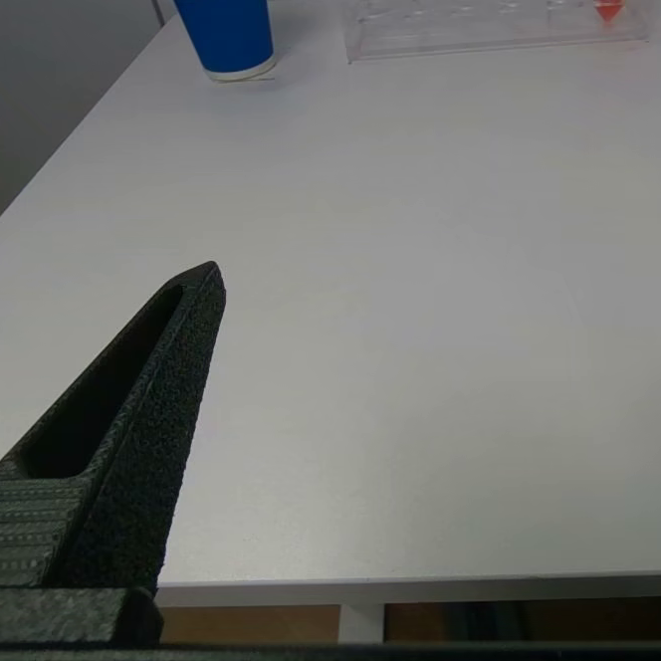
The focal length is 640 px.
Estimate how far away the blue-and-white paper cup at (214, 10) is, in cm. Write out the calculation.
Actual size ~ 6.6 cm
Endpoints: (180, 15), (266, 3)
Apparent size = sqrt((266 - 180)**2 + (15 - 3)**2) = 87 px
Depth = focal length * actual size / apparent size = 640 * 6.6 / 87 = 48.6 cm
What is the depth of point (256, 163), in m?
0.422
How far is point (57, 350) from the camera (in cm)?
30.6
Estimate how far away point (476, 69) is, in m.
0.499
